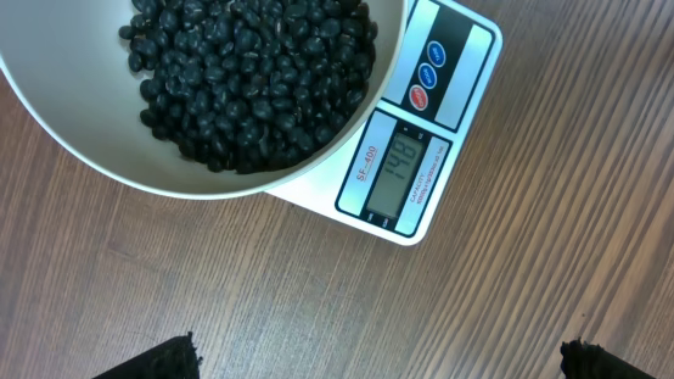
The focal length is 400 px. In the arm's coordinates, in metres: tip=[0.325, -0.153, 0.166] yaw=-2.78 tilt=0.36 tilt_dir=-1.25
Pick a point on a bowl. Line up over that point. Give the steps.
Bowl: pixel (74, 81)
Spot straight below the gripper: (383, 245)
Offset right in the picture ≈ -0.145 m
Offset up in the picture ≈ 0.088 m
Picture right, in the arm's axes = (cos(yaw), sin(yaw)) = (cos(-2.78), sin(-2.78)) = (-0.935, -0.354)
Picture up, in the arm's axes = (-sin(yaw), cos(yaw)) = (0.354, -0.935)
Move = offset right × picture right + offset up × picture up = -0.145 × (-0.935, -0.354) + 0.088 × (0.354, -0.935) = (0.167, -0.031) m
New position = tip + move = (0.325, -0.153) + (0.167, -0.031) = (0.492, -0.184) m
Length of the move = √(0.167² + (-0.031)²) = 0.170 m
Lined up to begin with (within 0.02 m)? 0.170 ≥ 0.02, so no
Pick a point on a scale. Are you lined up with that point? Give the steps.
Scale: pixel (377, 187)
Spot straight below the gripper: (383, 245)
Offset right in the picture ≈ -0.004 m
Offset up in the picture ≈ 0.040 m
Picture right, in the arm's axes = (cos(yaw), sin(yaw)) = (cos(-2.78), sin(-2.78)) = (-0.935, -0.354)
Picture up, in the arm's axes = (-sin(yaw), cos(yaw)) = (0.354, -0.935)
Move = offset right × picture right + offset up × picture up = -0.004 × (-0.935, -0.354) + 0.040 × (0.354, -0.935) = (0.018, -0.036) m
New position = tip + move = (0.325, -0.153) + (0.018, -0.036) = (0.343, -0.189) m
Length of the move = √(0.018² + (-0.036)²) = 0.040 m
Lined up (within 0.02 m)? 0.040 ≥ 0.02, so no
